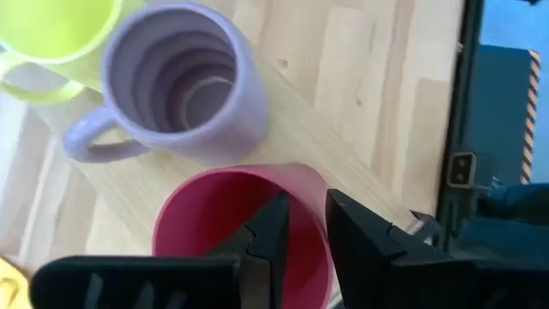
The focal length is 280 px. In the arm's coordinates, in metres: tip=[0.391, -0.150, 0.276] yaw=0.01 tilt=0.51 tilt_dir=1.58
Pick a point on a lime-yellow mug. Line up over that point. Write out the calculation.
Lime-yellow mug: pixel (56, 31)
Spot straight below the gripper: (285, 203)
Offset right in the picture ~ -0.170 m
Offset up in the picture ~ 0.125 m
Picture right, in the arm's axes = (cos(yaw), sin(yaw)) = (cos(0.01), sin(0.01)) = (1.000, 0.010)
Picture up, in the arm's axes = (-sin(yaw), cos(yaw)) = (-0.010, 1.000)
Move = offset right * picture right + offset up * picture up = -0.170 * (1.000, 0.010) + 0.125 * (-0.010, 1.000) = (-0.171, 0.123) m
Target = tip + move = (0.391, -0.150) + (-0.171, 0.123) = (0.220, -0.027) m
Distance to move = sqrt((-0.171)**2 + 0.123**2) = 0.211 m
Lined up already (within 0.02 m)? 0.211 >= 0.02, so no
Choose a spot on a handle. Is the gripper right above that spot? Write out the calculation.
Handle: pixel (98, 123)
Spot straight below the gripper: (285, 203)
Offset right in the picture ~ -0.112 m
Offset up in the picture ~ 0.046 m
Picture right, in the arm's axes = (cos(yaw), sin(yaw)) = (cos(0.01), sin(0.01)) = (1.000, 0.010)
Picture up, in the arm's axes = (-sin(yaw), cos(yaw)) = (-0.010, 1.000)
Move = offset right * picture right + offset up * picture up = -0.112 * (1.000, 0.010) + 0.046 * (-0.010, 1.000) = (-0.112, 0.045) m
Target = tip + move = (0.391, -0.150) + (-0.112, 0.045) = (0.279, -0.105) m
Distance to move = sqrt((-0.112)**2 + 0.045**2) = 0.121 m
Lined up (within 0.02 m)? 0.121 >= 0.02, so no
